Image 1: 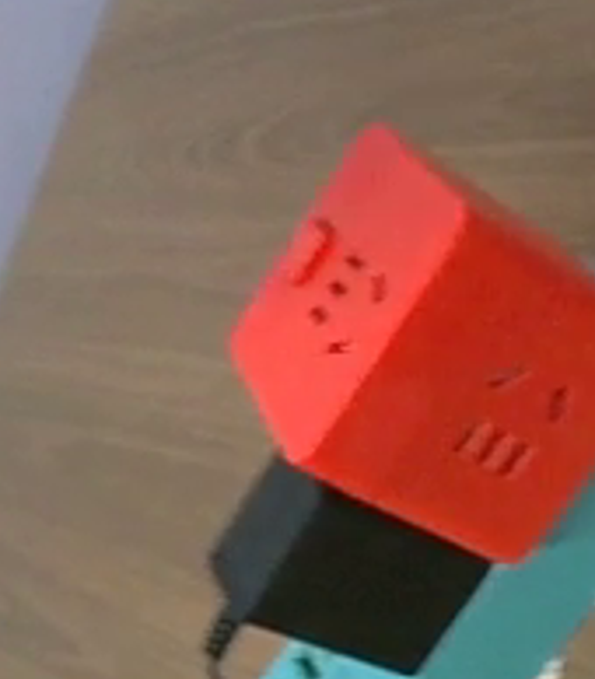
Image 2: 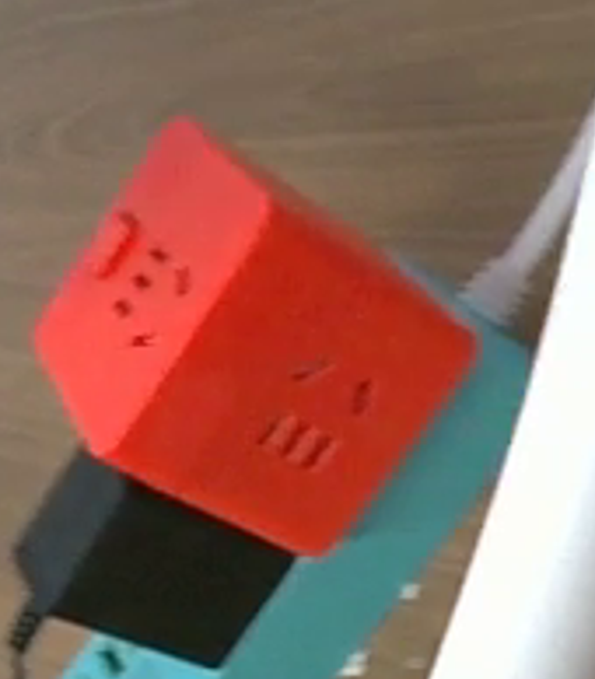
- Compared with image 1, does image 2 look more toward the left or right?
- right
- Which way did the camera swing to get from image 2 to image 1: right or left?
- left
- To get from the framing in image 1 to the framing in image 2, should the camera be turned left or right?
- right
